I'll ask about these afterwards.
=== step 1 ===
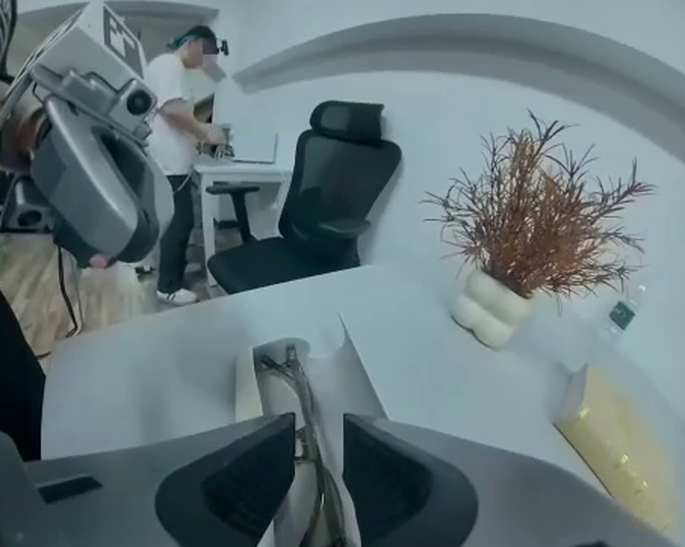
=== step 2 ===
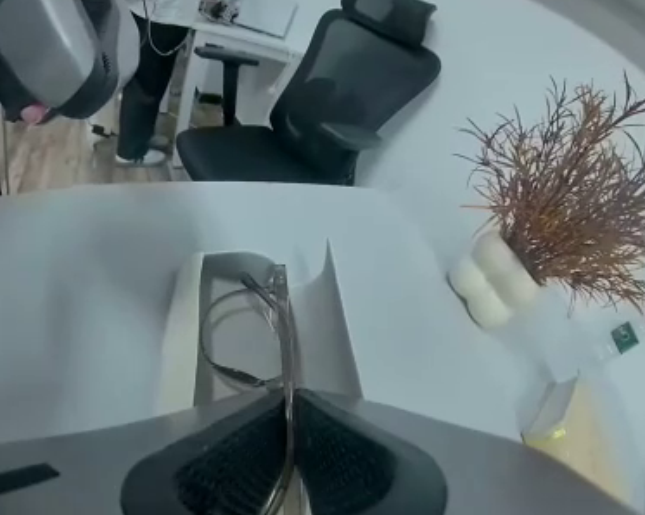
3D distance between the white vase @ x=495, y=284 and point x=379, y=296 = 13 centimeters.
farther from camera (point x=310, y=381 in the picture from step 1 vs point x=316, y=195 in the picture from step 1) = Point x=316, y=195 in the picture from step 1.
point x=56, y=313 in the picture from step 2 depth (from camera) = 10 centimeters.
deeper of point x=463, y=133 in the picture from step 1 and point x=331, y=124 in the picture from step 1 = Point x=331, y=124 in the picture from step 1.
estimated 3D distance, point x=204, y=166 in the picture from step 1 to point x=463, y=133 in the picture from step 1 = 123 centimeters.
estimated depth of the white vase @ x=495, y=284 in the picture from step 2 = 26 centimeters.
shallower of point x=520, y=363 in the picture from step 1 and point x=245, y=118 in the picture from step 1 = Point x=520, y=363 in the picture from step 1.
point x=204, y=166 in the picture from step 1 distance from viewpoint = 109 centimeters.
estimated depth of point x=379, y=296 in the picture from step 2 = 24 centimeters.
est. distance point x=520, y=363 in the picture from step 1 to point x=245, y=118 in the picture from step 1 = 248 centimeters.
